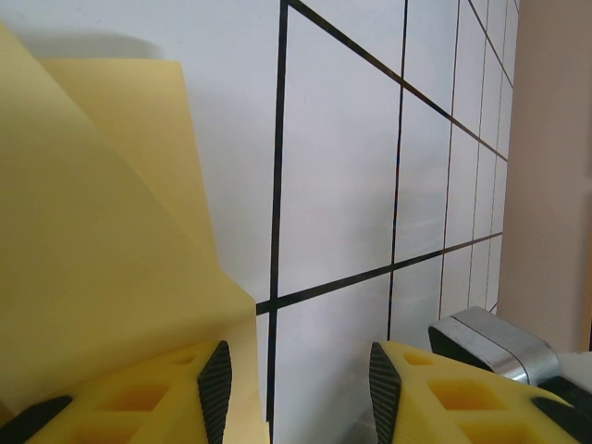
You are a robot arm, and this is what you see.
In the left-right direction, the paper at (114, 281) is displaced from the claw by 4 cm to the left.
Relative to the camera, the paper at (114, 281) sits at a depth of 7 cm.
In the wrist camera image, the vertical offset of the paper at (114, 281) from the gripper's pointing line is 3 cm up.
